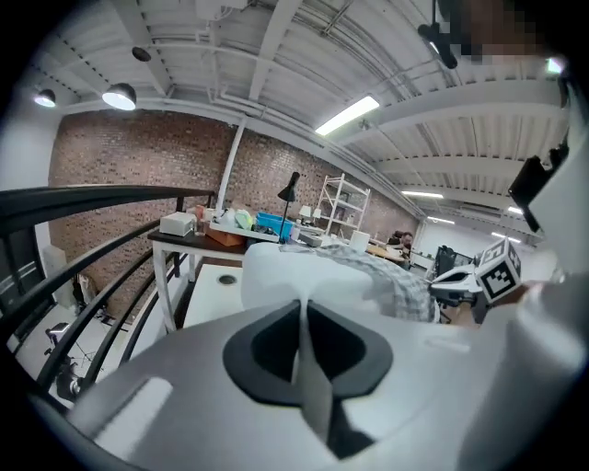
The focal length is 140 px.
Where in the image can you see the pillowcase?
(400,286)

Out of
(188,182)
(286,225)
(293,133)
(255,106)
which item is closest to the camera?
(286,225)

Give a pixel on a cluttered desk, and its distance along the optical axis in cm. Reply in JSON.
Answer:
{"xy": [231, 229], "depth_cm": 66.9}

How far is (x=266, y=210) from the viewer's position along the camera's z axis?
295.0cm

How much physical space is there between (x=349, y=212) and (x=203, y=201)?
3.616m

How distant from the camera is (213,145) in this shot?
2215mm

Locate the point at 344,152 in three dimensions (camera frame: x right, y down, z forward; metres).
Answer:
(1.053, -1.860, 2.865)

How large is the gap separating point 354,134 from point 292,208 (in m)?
1.993

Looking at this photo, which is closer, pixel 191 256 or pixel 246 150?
pixel 191 256

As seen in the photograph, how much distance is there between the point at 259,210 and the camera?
2892mm

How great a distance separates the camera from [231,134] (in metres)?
2.290

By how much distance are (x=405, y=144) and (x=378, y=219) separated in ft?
8.854

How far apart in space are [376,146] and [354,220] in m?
2.026

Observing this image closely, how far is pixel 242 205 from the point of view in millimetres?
1108

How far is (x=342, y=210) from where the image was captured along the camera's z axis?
3.770 m

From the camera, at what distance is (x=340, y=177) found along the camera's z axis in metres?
3.481

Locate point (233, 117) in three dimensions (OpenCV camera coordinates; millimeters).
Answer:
(-1303, -2306, 2151)

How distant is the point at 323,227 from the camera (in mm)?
3565

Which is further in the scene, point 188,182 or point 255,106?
point 188,182

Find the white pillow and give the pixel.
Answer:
[294,276]
